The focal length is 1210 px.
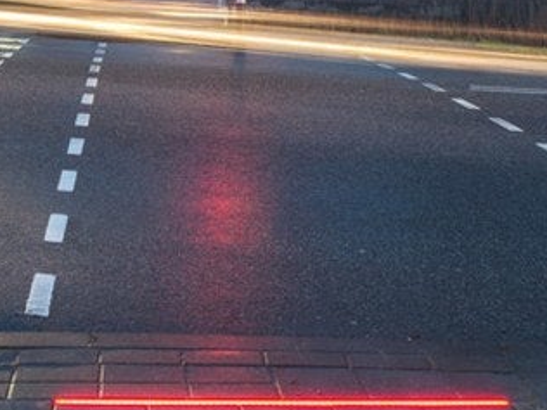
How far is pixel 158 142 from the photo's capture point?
11056 millimetres

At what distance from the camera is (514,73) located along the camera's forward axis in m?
18.3

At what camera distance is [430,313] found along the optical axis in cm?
631

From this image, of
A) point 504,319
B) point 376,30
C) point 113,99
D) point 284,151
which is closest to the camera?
point 504,319

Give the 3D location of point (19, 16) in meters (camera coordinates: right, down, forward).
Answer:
(-5.55, -4.13, 26.16)

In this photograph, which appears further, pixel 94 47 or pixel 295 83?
pixel 94 47

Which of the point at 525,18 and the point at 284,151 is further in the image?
the point at 525,18

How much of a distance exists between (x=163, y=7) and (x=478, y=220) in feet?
76.7

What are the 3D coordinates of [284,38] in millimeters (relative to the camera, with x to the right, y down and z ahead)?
(216, -3193, 23093)

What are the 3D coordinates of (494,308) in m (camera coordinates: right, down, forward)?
(1.16, 0.55, 6.43)

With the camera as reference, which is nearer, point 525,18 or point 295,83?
point 295,83

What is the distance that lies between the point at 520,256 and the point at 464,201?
62.5 inches

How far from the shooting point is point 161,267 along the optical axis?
23.0 ft

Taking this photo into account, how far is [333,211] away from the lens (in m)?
8.54

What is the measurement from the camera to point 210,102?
1364 centimetres

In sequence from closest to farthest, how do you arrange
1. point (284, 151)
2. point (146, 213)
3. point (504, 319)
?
point (504, 319), point (146, 213), point (284, 151)

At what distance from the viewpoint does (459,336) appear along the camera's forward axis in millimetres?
5942

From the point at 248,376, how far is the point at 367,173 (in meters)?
5.12

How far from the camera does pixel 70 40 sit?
2139 centimetres

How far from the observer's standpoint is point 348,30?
28.3 metres

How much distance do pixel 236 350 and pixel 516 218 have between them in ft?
11.9

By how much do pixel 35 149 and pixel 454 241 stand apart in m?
4.27

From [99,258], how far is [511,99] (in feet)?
29.4
